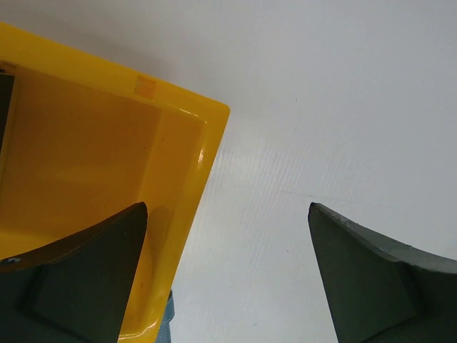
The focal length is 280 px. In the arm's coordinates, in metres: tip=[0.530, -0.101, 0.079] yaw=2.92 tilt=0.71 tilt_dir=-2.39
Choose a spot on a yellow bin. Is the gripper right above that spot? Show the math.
Yellow bin: pixel (103, 137)
Spot straight below the gripper: (187, 177)
Error right in the image ≈ -0.052 m
Error up in the image ≈ 0.035 m
Image right, in the arm's axes = (cos(yaw), sin(yaw)) = (cos(2.92), sin(2.92)) = (-0.976, 0.220)
Image up, in the arm's axes = (-sin(yaw), cos(yaw)) = (-0.220, -0.976)
Move = error right * image right + error up * image up = -0.052 * (-0.976, 0.220) + 0.035 * (-0.220, -0.976) = (0.043, -0.046) m
Goal = tip + move = (0.530, -0.101) + (0.043, -0.046) = (0.573, -0.147) m
Length of the move = sqrt(0.043^2 + (-0.046)^2) = 0.063 m
Lined up (within 0.02 m)? 0.063 >= 0.02, so no
